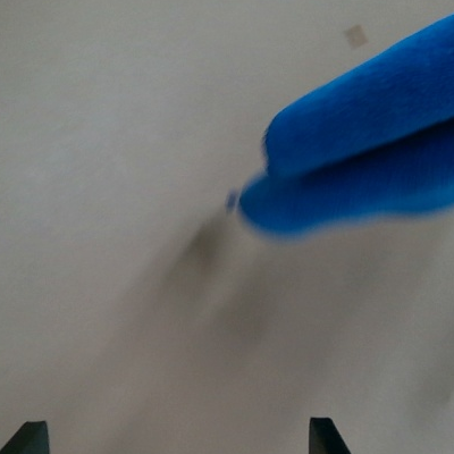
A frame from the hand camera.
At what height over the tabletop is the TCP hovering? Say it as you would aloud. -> Twenty-four centimetres.
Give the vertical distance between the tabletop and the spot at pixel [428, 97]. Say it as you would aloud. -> Twenty-seven centimetres.
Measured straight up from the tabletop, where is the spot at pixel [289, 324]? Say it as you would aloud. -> Zero centimetres.
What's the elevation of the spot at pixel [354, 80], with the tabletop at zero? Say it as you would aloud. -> Twenty-four centimetres.
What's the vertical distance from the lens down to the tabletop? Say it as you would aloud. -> Thirty-nine centimetres.
